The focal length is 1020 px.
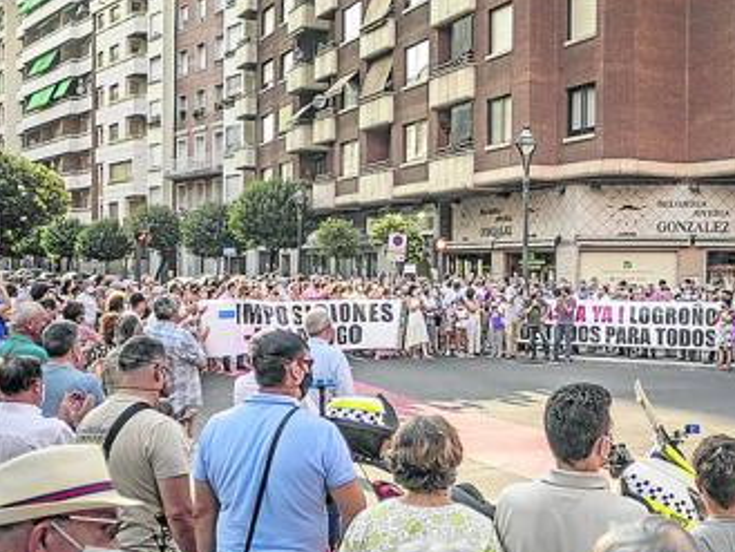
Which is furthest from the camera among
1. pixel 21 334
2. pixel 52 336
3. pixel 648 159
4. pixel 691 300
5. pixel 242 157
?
pixel 242 157

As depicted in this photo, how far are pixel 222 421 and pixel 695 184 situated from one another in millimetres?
31493

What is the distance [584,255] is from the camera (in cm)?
3458

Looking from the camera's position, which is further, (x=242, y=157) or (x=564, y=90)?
(x=242, y=157)

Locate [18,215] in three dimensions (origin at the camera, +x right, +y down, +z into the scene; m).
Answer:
(-16.82, -2.90, 50.09)

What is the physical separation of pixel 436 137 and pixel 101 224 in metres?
35.6

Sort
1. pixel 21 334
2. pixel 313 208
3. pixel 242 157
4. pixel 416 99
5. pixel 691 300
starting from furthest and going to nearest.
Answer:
pixel 242 157
pixel 313 208
pixel 416 99
pixel 691 300
pixel 21 334

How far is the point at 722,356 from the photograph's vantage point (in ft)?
76.9

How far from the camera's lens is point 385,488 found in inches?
286

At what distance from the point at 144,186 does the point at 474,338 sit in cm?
5725

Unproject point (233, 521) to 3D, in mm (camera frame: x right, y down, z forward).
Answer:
(-538, 989, 4103)

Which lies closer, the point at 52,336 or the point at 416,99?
the point at 52,336

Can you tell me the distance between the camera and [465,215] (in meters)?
40.5

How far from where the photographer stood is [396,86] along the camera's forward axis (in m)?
44.0

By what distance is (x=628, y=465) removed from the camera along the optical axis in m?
4.66

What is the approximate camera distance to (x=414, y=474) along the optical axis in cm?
348

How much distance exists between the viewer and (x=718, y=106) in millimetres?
33130

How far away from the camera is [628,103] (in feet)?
109

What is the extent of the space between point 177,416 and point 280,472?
550cm

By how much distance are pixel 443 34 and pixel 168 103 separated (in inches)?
1524

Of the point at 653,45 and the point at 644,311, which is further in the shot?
the point at 653,45

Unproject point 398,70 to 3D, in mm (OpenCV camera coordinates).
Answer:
(1362, -8812, 43956)

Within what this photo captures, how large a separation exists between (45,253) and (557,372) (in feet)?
189
